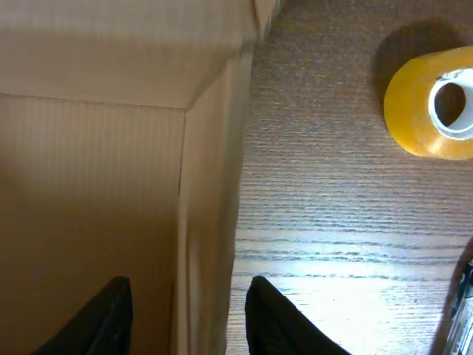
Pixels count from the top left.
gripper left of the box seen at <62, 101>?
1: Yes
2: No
2
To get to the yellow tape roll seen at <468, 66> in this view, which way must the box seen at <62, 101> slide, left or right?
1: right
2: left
1
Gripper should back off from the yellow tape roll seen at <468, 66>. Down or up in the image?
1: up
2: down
2
